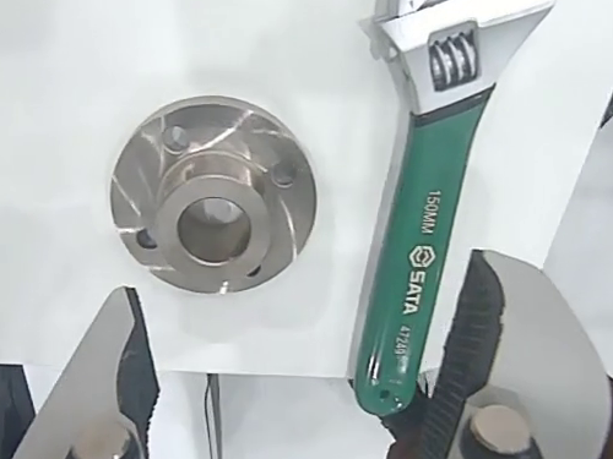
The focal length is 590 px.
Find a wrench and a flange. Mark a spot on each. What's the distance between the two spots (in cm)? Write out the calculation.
Wrench: pixel (444, 45), depth ≈ 14.3 cm
Flange: pixel (215, 189), depth ≈ 14.4 cm
Offset in the image plane ≈ 6.7 cm
Depth offset = 14.4 - 14.3 = 0.1 cm
Total distance = √(offset in the image plane² + depth offset²) = √(6.7² + 0.1²) = 6.7 cm
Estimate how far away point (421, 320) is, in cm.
18.5
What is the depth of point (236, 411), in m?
1.019
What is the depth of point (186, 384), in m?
0.604
